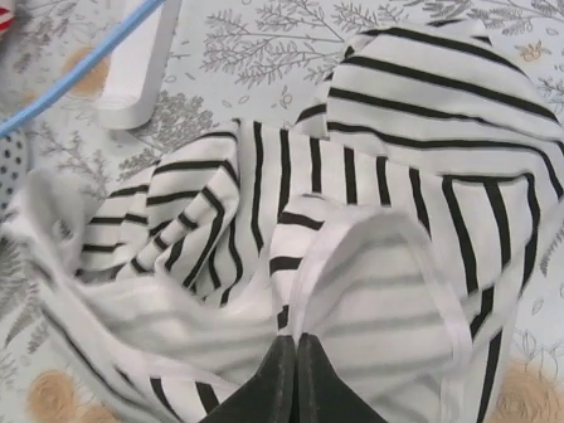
Question: What's the remaining forward stroke to the striped cloth at column 384, row 228?
Answer: 2.7 inches

Question: From the jaws, how far left or right is the striped cloth at column 384, row 228?
Answer: right 1.4 inches

